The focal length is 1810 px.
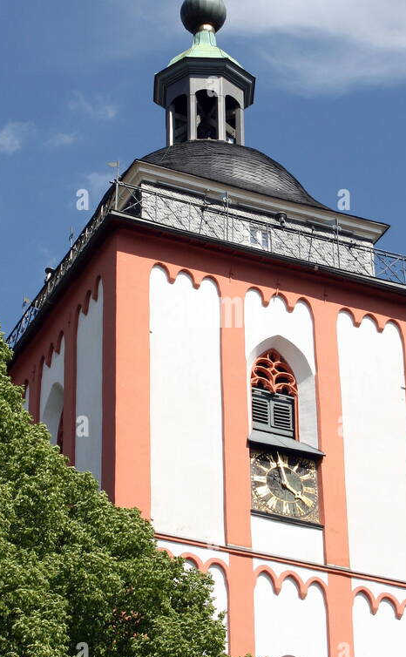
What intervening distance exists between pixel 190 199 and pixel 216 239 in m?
1.26

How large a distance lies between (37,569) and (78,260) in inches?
463

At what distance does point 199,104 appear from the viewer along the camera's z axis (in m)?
35.6

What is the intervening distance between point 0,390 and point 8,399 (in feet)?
0.64

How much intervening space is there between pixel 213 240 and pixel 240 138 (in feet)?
23.8

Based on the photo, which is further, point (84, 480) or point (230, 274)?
point (230, 274)

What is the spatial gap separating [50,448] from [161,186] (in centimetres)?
1032

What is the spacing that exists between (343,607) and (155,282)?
5.74m

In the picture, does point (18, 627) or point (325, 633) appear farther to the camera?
point (325, 633)

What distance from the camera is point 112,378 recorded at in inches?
1036

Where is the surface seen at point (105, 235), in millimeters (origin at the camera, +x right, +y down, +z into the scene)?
(-1499, -1431, 28033)

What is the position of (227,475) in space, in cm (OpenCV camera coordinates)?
(36, 212, 2614)

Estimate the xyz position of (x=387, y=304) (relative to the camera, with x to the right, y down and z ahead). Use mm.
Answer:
(3016, -392, 29694)

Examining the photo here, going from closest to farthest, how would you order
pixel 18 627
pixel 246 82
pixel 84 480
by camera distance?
pixel 18 627, pixel 84 480, pixel 246 82

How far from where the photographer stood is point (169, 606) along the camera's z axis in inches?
769

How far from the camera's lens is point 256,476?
1046 inches

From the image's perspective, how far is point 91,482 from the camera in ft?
68.3

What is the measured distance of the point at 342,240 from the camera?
1180 inches

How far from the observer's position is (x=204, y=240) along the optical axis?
28.2 metres

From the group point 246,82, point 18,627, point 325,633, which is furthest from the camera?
point 246,82

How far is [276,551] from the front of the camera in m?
26.0

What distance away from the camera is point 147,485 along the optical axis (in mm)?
25429

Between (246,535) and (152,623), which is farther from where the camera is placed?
(246,535)
